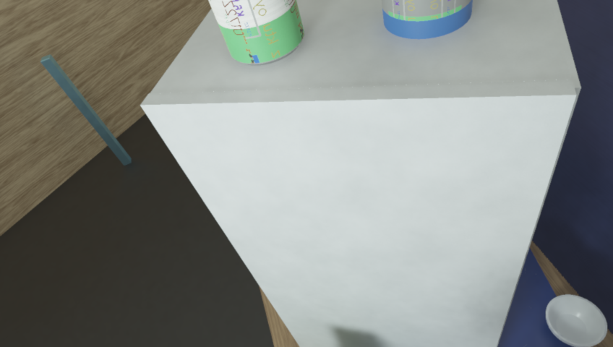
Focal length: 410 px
Input: Looking at this photo, what's the depth of the bowl seen at column 576, row 321?
Output: 27.6 inches.
Input: Need depth of the point at column 569, row 209 from the camera.
Output: 36.1 inches.
Input: distance from camera to the point at column 345, row 335?
Output: 25.5 inches.
Input: What is the depth value of the point at column 569, row 317?
Output: 27.8 inches.
